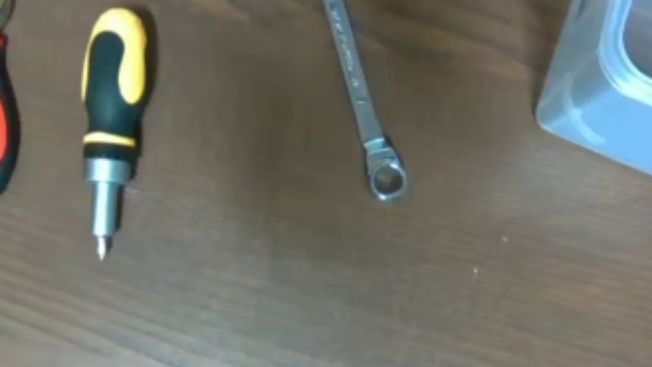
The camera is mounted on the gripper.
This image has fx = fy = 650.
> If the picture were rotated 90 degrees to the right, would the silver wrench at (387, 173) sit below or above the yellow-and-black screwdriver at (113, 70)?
Below
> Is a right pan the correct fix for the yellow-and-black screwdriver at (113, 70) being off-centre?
No
